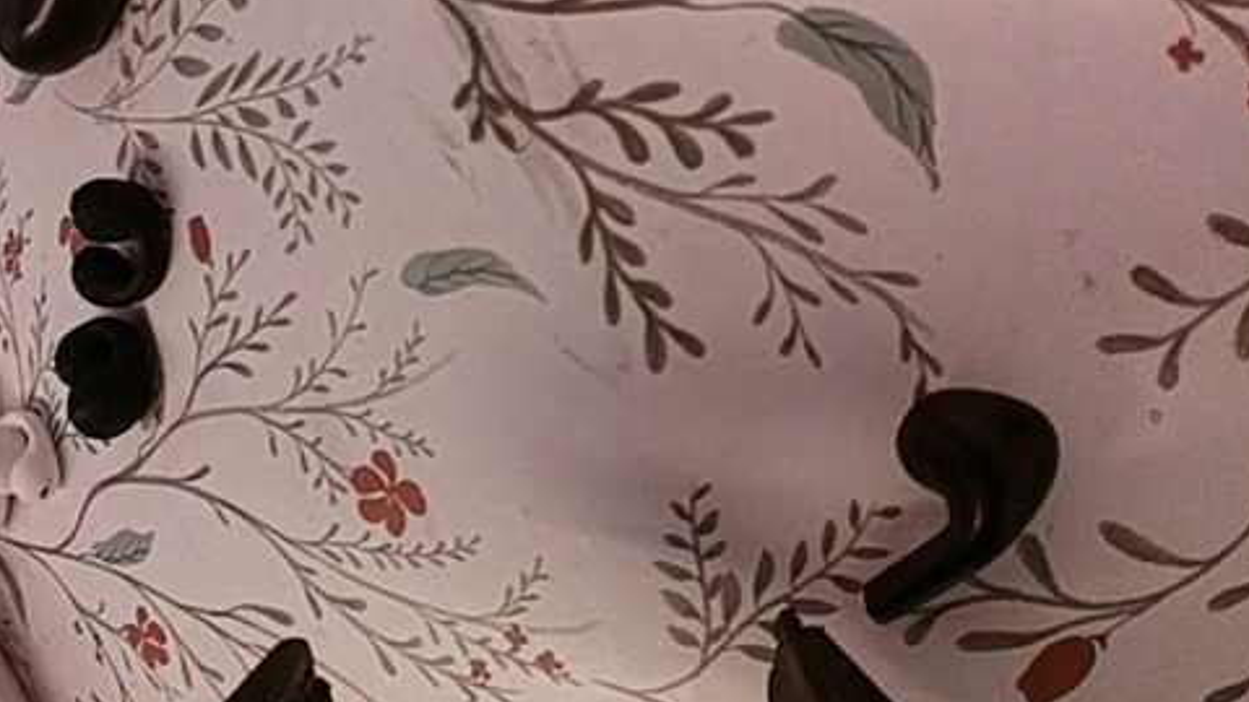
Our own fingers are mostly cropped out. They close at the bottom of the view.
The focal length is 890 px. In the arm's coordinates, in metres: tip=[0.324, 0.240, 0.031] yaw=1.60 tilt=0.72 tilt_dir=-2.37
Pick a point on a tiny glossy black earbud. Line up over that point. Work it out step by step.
Tiny glossy black earbud: pixel (977, 448)
Where the gripper would land: (637, 610)
Error right in the picture ≈ 0.045 m
Error up in the picture ≈ 0.028 m
Picture right, in the arm's axes = (cos(yaw), sin(yaw)) = (cos(1.60), sin(1.60)) = (-0.029, 1.000)
Picture up, in the arm's axes = (-sin(yaw), cos(yaw)) = (-1.000, -0.029)
Move = error right · picture right + error up · picture up = 0.045 · (-0.029, 1.000) + 0.028 · (-1.000, -0.029) = (-0.029, 0.044) m
New position = tip + move = (0.324, 0.240) + (-0.029, 0.044) = (0.295, 0.284) m
Length of the move = √((-0.029)² + 0.044²) = 0.053 m
Lined up already (within 0.02 m)? 0.053 ≥ 0.02, so no
